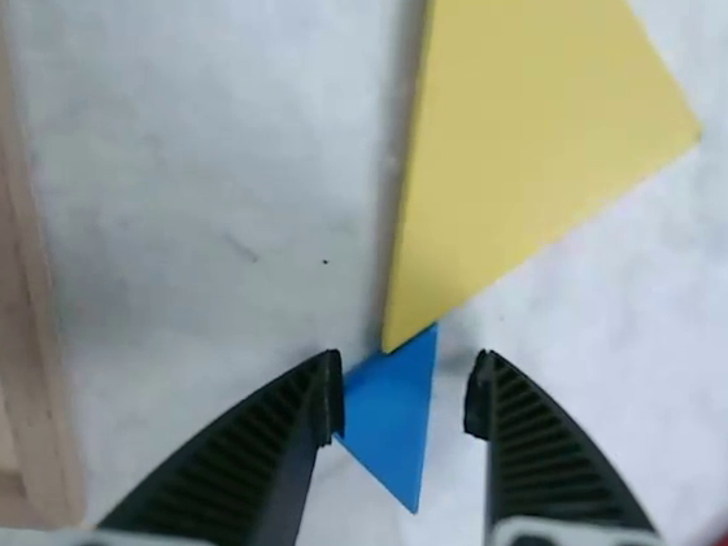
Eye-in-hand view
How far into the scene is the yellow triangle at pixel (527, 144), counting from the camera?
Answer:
The yellow triangle at pixel (527, 144) sits about 0.096 metres away.
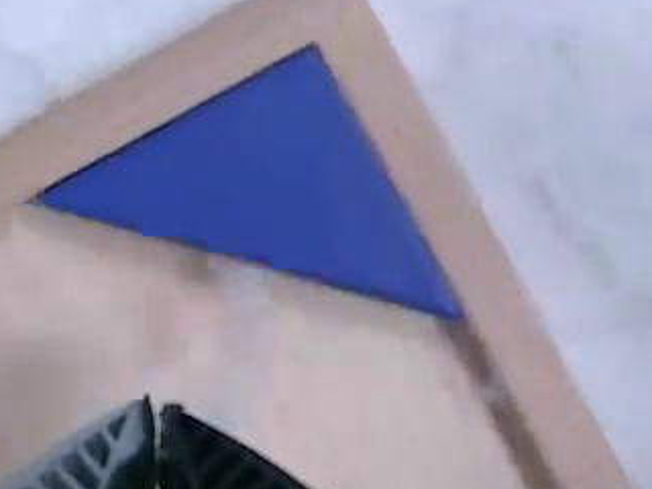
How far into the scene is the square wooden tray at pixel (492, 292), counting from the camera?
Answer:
The square wooden tray at pixel (492, 292) sits about 0.143 metres away.
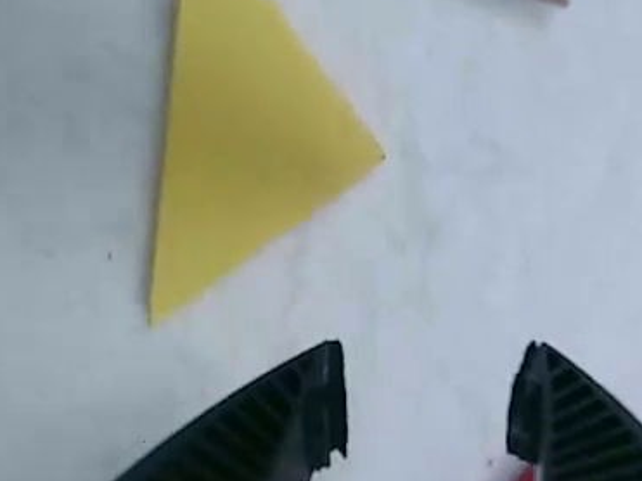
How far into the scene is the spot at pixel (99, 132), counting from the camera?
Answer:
The spot at pixel (99, 132) sits about 0.176 metres away.
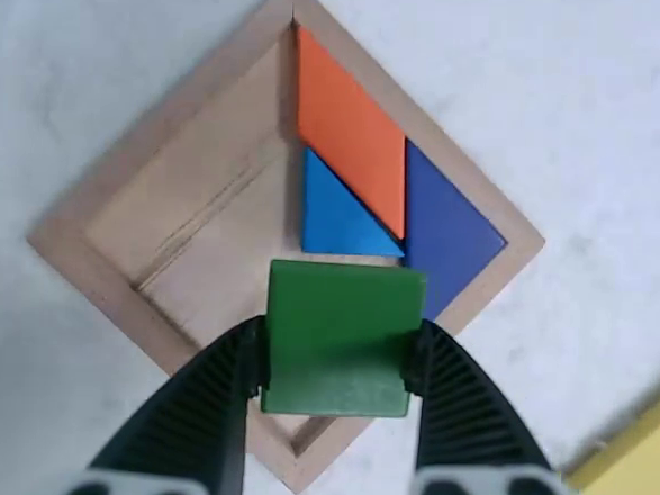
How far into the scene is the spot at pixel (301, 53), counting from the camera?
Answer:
The spot at pixel (301, 53) sits about 0.153 metres away.
